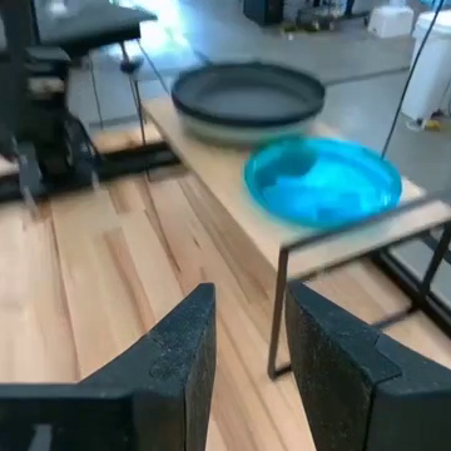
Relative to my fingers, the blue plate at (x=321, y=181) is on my right.
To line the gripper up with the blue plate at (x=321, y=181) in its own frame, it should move 10.0 cm to the right and 4.8 cm down.
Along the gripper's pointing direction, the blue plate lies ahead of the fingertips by 32.5 cm.
